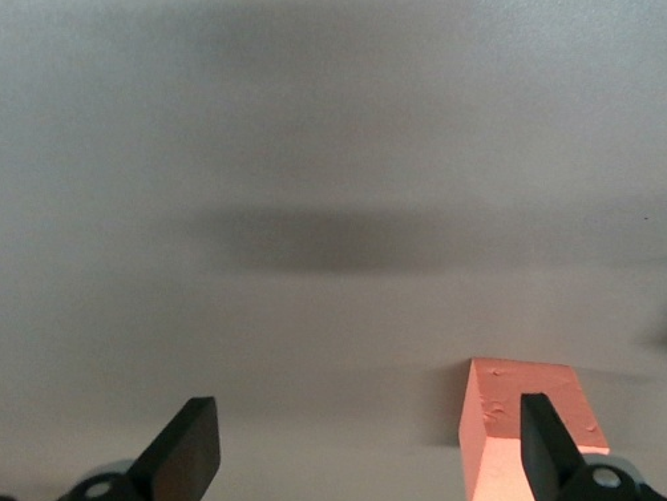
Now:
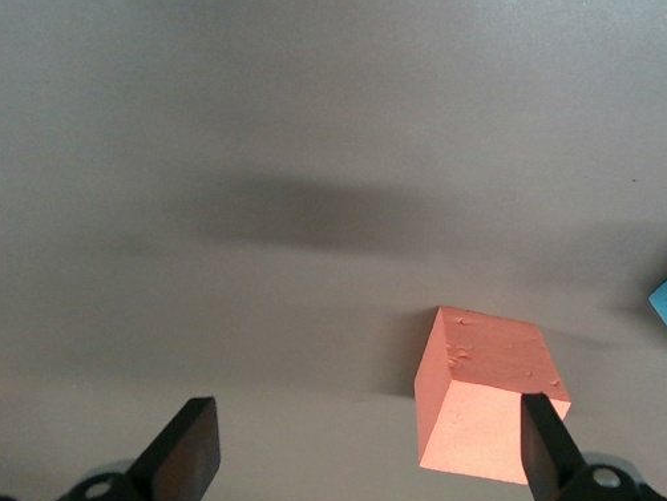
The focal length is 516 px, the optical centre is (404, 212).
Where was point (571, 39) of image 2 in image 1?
[561, 96]
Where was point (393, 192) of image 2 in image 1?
[412, 257]
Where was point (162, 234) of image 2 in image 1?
[205, 318]
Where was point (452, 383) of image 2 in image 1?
[488, 439]
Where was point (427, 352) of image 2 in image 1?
[465, 403]
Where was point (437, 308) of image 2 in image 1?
[470, 360]
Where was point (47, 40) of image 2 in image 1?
[85, 162]
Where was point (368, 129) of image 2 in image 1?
[380, 203]
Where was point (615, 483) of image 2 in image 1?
on the gripper
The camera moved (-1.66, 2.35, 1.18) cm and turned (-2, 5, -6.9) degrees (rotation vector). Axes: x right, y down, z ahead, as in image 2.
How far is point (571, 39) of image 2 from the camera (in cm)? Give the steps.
Same point in image 1: (561, 96)
Lens distortion: small
Corrected for the turn = (561, 96) rotated by (2, -5, 6.9) degrees = (528, 97)
Disparity in y = 97 − 39 = 58 px
Pixels from centre = 97 − 212 = -115 px
Depth = (focal length × move down − pixels from centre × move ahead) / disparity = (516 × 2.35 − (-115) × 1.18) / 58 = (1212.6 − (-135.7)) / 58 = 1348.3 / 58 = 23.2 cm
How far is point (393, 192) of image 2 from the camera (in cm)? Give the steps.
Same point in image 1: (412, 257)
Lens distortion: small
Corrected for the turn = (412, 257) rotated by (2, -5, 6.9) degrees = (363, 237)
Disparity in y = 237 − 192 = 45 px
Pixels from centre = 237 − 212 = 25 px
Depth = (focal length × move down − pixels from centre × move ahead) / disparity = (516 × 2.35 − 25 × 1.18) / 45 = (1212.6 − 29.5) / 45 = 1183.1 / 45 = 26.3 cm
